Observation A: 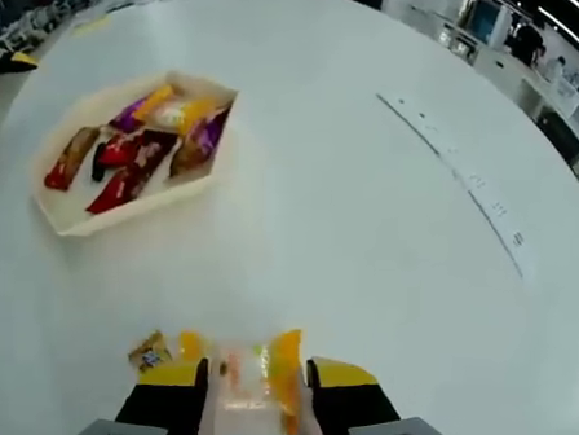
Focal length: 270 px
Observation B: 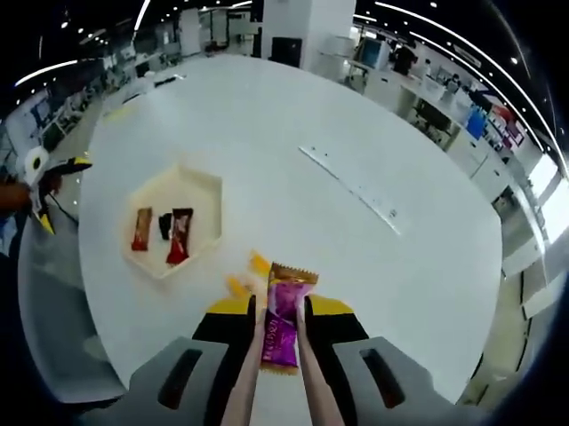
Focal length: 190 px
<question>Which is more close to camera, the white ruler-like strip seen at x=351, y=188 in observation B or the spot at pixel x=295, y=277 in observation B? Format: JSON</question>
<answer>{"estimate": "spot at pixel x=295, y=277 in observation B"}</answer>
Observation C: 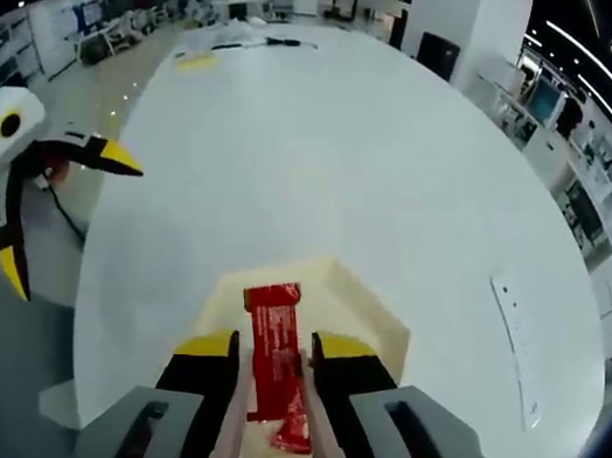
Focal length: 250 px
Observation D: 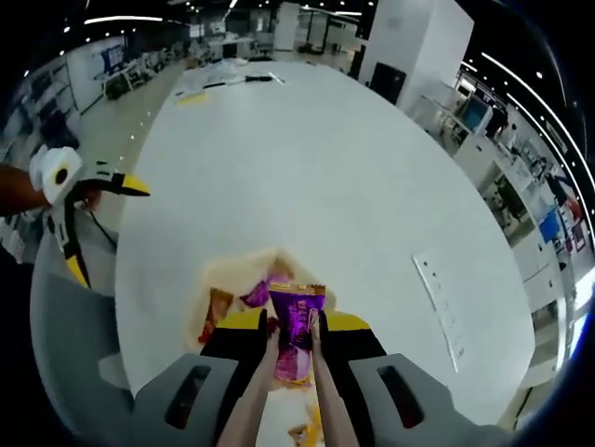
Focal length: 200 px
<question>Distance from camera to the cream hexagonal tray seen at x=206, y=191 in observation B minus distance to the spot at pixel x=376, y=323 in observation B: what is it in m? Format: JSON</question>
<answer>{"estimate_m": 0.098}</answer>
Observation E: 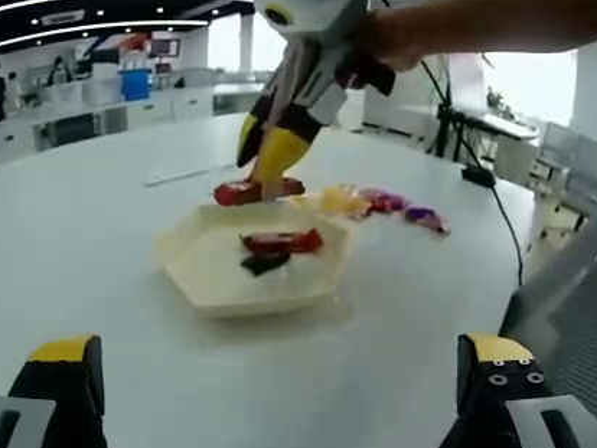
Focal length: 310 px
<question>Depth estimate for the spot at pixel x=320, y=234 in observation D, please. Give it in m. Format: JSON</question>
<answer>{"estimate_m": 0.355}</answer>
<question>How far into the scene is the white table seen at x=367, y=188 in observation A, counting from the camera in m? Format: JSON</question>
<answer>{"estimate_m": 0.235}</answer>
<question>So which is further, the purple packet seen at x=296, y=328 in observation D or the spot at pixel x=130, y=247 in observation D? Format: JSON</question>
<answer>{"estimate": "spot at pixel x=130, y=247 in observation D"}</answer>
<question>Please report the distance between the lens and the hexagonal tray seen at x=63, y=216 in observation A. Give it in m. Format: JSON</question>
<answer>{"estimate_m": 0.172}</answer>
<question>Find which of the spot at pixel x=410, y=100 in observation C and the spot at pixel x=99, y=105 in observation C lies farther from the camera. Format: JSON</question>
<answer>{"estimate": "spot at pixel x=99, y=105 in observation C"}</answer>
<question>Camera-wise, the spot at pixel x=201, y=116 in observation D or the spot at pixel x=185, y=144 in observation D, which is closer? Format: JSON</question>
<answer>{"estimate": "spot at pixel x=185, y=144 in observation D"}</answer>
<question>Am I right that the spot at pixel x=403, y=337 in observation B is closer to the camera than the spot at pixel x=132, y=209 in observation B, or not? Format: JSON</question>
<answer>{"estimate": true}</answer>
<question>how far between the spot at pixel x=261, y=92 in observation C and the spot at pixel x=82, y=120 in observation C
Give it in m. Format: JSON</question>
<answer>{"estimate_m": 3.032}</answer>
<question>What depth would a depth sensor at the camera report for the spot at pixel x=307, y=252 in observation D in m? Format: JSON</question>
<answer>{"estimate_m": 0.331}</answer>
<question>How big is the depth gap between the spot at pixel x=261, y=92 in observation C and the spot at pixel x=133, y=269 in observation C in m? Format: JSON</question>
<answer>{"estimate_m": 0.264}</answer>
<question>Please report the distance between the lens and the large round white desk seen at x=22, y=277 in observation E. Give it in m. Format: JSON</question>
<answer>{"estimate_m": 0.256}</answer>
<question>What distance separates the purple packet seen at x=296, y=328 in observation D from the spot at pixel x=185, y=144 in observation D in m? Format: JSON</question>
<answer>{"estimate_m": 0.546}</answer>
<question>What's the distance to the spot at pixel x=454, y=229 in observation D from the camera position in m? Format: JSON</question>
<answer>{"estimate_m": 0.414}</answer>
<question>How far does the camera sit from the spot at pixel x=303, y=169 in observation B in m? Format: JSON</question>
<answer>{"estimate_m": 0.385}</answer>
